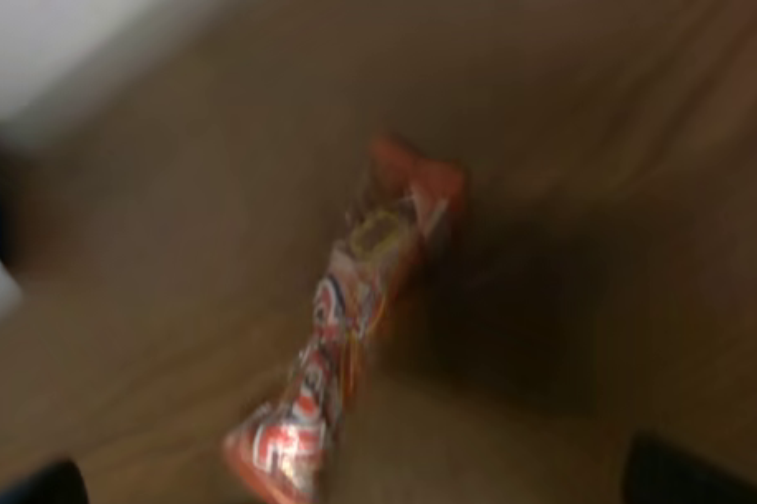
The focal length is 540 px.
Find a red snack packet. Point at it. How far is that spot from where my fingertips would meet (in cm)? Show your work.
Where the fingertips would meet: at (339, 492), depth ≈ 9.5 cm
Red snack packet: at (405, 212), depth ≈ 27.5 cm
Forward = object depth - fingertip depth = 27.5 - 9.5 = 18.0 cm
Right of the fingertips ≈ 3.4 cm
Down from the fingertips ≈ -7.7 cm
Total distance = √(forward² + right² + down²) = √(18.0² + 3.4² + (-7.7)²) = 19.9 cm
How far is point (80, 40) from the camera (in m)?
0.414
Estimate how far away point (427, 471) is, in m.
0.226
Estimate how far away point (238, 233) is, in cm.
31.8
